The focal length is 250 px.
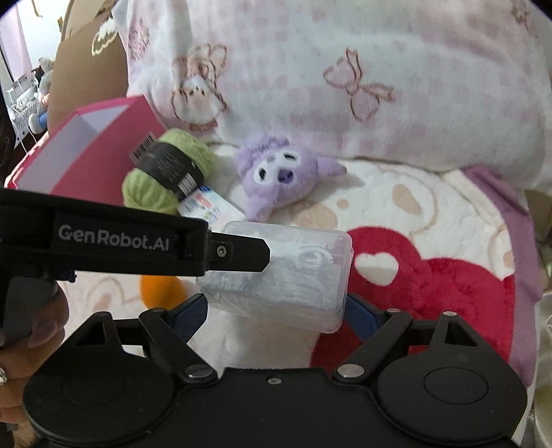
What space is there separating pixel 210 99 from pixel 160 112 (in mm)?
92

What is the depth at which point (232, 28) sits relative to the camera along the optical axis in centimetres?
23.5

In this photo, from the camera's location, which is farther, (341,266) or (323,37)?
(323,37)

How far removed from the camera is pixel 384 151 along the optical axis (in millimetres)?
240

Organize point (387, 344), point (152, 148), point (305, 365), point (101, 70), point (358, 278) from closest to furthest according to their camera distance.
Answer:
point (387, 344) < point (305, 365) < point (358, 278) < point (152, 148) < point (101, 70)

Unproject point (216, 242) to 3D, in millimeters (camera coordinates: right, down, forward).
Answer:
(-22, 2, 96)

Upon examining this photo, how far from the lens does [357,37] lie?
0.611 ft

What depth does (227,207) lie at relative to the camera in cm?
24.6

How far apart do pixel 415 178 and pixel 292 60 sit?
181 mm

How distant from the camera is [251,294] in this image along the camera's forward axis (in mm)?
130

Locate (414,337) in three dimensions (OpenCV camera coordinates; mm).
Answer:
(52, 37, 79)

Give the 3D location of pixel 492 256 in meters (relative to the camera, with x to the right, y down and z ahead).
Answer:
(0.196, 0.017, 0.167)

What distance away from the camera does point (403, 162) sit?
0.241m

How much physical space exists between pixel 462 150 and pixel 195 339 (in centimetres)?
30.5

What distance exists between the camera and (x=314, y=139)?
10.43 inches

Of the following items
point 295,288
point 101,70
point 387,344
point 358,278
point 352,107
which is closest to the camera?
point 387,344

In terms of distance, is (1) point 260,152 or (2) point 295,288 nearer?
(2) point 295,288

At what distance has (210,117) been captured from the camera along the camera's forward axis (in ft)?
0.990

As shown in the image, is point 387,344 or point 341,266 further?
point 341,266

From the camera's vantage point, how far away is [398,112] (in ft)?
0.664

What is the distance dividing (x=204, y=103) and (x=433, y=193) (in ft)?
0.948

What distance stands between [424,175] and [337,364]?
205mm

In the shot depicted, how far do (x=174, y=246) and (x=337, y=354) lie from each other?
143 mm
